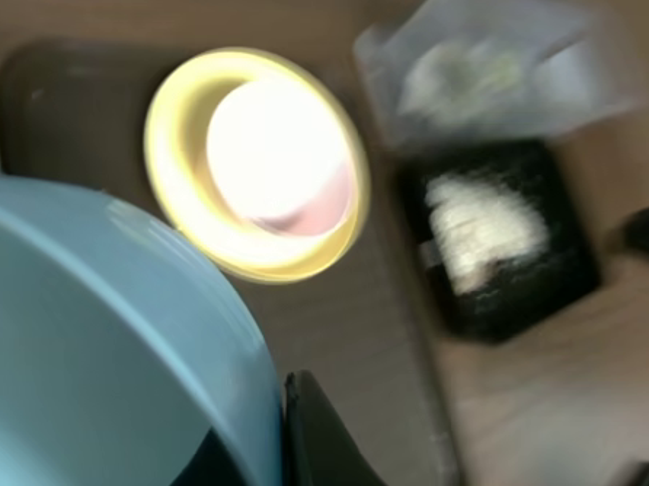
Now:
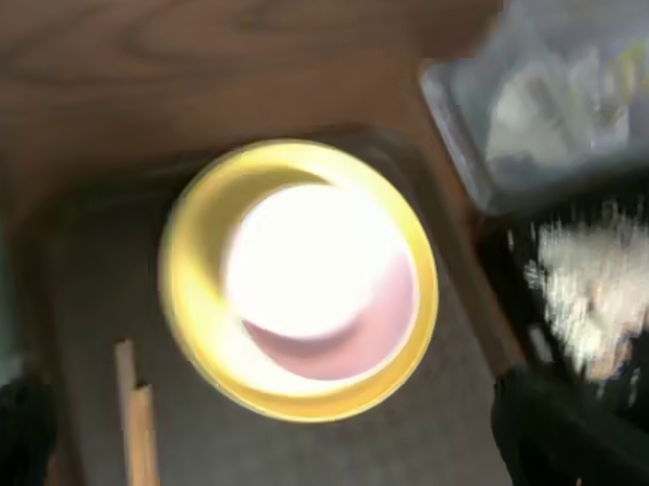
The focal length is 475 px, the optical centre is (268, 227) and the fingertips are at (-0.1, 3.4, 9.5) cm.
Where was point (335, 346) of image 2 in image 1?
[283, 228]
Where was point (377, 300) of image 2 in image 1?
[320, 197]
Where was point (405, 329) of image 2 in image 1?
[341, 216]
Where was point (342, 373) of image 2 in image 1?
[290, 245]
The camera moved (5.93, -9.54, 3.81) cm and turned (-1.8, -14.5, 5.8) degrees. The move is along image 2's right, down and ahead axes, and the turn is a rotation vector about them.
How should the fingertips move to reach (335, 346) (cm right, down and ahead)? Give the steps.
Match in image 1: (283, 228)
Lens distortion: small
Corrected for the turn = (283, 228) rotated by (1.8, 14.5, -5.8) degrees = (406, 205)
Disparity in y = 205 - 346 = -141 px
Pixels from centre = 205 - 227 = -22 px
Depth = (focal length * move down - pixels from centre * move ahead) / disparity = (475 * (-9.54) - (-22) * 3.81) / (-141) = (-4531.5 - (-83.82)) / (-141) = -4447.68 / (-141) = 31.5 cm
Right of the camera = (x - centre x) * depth / focal length = (335 - 268) * 31.5 / 475 = 4.4 cm
Down from the camera = (y - centre y) * depth / focal length = (346 - 227) * 31.5 / 475 = 7.9 cm
From the fingertips = (right, down, depth) - fingertips = (4.4, 7.9, 31.5) - (-0.1, 3.4, 9.5) = (4.5, 4.5, 22.0) cm
Would the fingertips close on that exact spot? no
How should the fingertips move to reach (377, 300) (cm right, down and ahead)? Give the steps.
Match in image 1: (320, 197)
Lens distortion: small
Corrected for the turn = (320, 197) rotated by (1.8, 14.5, -5.8) degrees = (444, 168)
Disparity in y = 168 - 300 = -132 px
Pixels from centre = 168 - 227 = -59 px
Depth = (focal length * move down - pixels from centre * move ahead) / disparity = (475 * (-9.54) - (-59) * 3.81) / (-132) = (-4531.5 - (-224.79)) / (-132) = -4306.71 / (-132) = 32.6 cm
Right of the camera = (x - centre x) * depth / focal length = (377 - 268) * 32.6 / 475 = 7.5 cm
Down from the camera = (y - centre y) * depth / focal length = (300 - 227) * 32.6 / 475 = 5.0 cm
From the fingertips = (right, down, depth) - fingertips = (7.5, 5.0, 32.6) - (-0.1, 3.4, 9.5) = (7.6, 1.6, 23.1) cm
Would the fingertips close on that exact spot? no
